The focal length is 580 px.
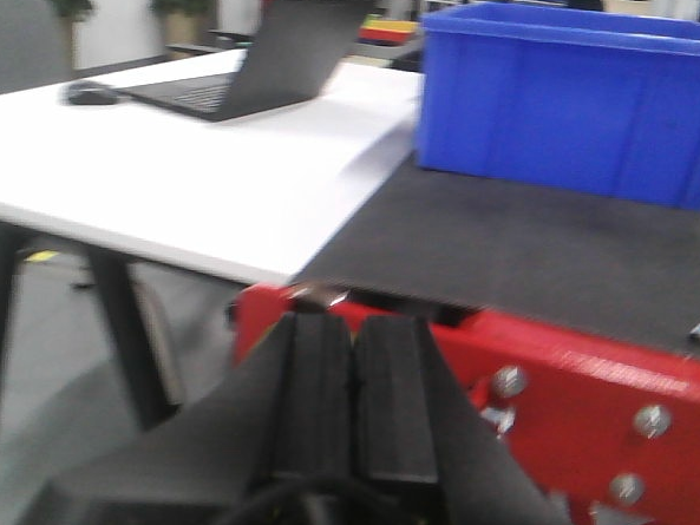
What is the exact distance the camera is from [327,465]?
0.08m

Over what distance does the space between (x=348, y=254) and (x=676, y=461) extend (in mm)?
276

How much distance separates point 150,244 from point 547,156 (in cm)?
45.2

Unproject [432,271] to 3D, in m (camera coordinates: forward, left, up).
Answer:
(0.482, -0.068, -0.008)

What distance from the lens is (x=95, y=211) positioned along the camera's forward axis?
58.3 cm

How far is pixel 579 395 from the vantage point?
14.43 inches

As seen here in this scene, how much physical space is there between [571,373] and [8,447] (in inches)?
52.50

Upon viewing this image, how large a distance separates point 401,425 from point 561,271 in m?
0.45

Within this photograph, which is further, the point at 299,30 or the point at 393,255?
the point at 299,30

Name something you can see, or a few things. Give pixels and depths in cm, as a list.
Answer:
- white table [177,172]: 68.9 cm
- laptop [266,63]: 87.5 cm

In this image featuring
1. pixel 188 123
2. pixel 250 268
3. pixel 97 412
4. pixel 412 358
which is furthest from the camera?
pixel 97 412

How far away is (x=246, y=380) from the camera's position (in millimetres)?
95

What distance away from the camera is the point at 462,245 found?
20.97 inches

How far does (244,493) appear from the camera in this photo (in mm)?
66

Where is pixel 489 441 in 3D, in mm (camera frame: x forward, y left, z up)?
(86, -20, -26)

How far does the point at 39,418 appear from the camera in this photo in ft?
4.53

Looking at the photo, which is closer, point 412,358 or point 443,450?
point 443,450

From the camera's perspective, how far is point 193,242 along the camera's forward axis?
0.53 meters
